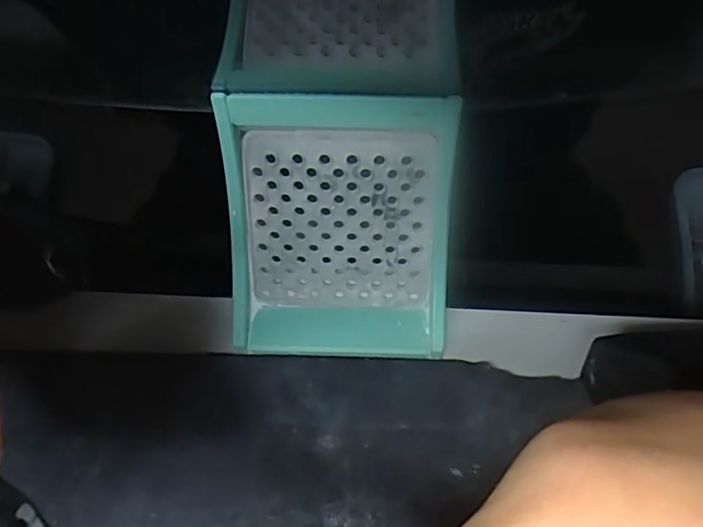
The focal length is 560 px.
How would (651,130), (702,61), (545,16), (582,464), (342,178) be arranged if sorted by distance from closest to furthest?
1. (582,464)
2. (342,178)
3. (545,16)
4. (702,61)
5. (651,130)

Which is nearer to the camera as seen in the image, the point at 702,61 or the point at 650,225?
the point at 702,61

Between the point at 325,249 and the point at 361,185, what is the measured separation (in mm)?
26

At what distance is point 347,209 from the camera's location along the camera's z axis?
0.624 feet

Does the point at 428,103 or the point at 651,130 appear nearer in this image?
the point at 428,103

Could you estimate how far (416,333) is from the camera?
0.200m

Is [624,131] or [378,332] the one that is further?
[624,131]

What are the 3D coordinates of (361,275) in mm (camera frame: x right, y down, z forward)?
(4, 4, 200)

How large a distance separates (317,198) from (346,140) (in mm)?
22

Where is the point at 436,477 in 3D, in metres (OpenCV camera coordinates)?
(0.028, 0.070, 0.182)

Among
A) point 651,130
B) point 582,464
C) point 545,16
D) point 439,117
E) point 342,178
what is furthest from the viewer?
point 651,130

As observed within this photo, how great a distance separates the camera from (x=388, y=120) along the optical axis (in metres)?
0.170

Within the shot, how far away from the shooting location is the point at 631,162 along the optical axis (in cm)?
51.4

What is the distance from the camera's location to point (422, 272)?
7.86 inches

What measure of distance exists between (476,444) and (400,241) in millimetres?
73

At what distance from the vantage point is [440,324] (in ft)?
0.635

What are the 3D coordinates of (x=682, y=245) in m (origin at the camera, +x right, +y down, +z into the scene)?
(0.178, -0.010, 0.301)

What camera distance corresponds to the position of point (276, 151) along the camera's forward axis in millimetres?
183

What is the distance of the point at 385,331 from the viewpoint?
7.96 inches

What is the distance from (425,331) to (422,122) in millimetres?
74

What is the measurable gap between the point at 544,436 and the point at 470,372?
103 millimetres

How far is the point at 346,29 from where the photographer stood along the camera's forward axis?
185 mm
